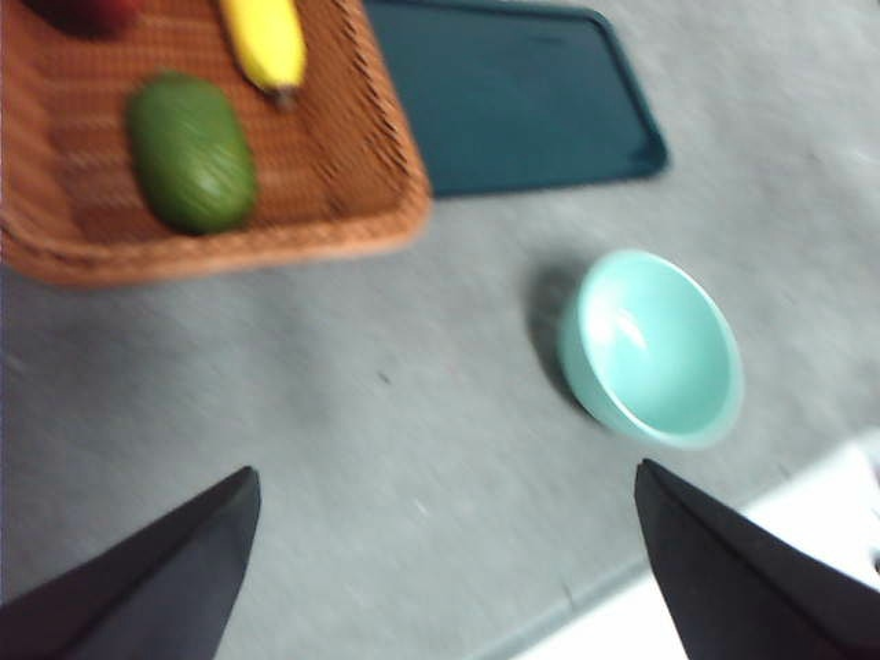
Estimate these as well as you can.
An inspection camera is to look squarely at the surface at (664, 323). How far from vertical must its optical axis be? About 66°.
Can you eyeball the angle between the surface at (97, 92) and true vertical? About 88°.
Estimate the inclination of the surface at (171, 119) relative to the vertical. About 64°.
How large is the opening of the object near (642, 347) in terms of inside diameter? About 11.5 centimeters.
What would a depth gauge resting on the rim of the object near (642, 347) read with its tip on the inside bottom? About 5.4 centimeters.
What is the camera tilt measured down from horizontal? About 57°.
